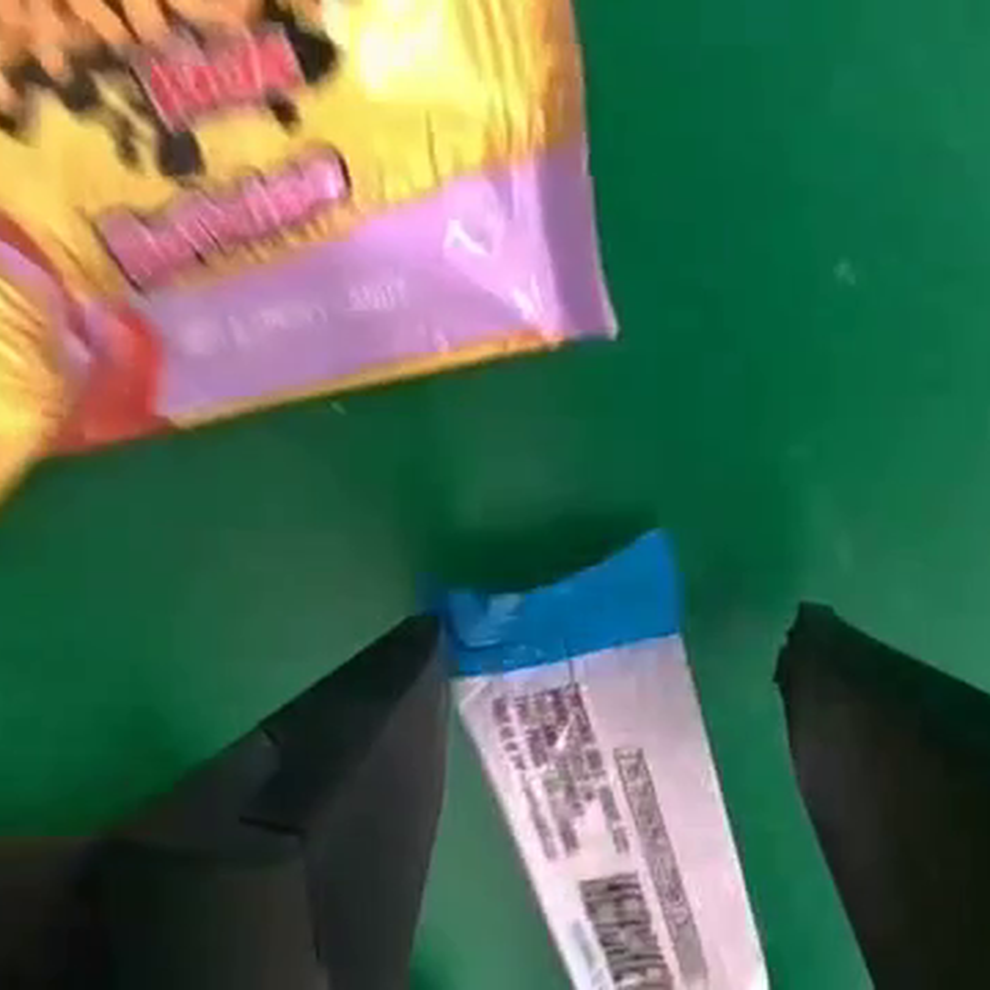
Prompt: Fingertips to the white-blue candy packet at column 578, row 743: how far?
Response: 1.6 centimeters

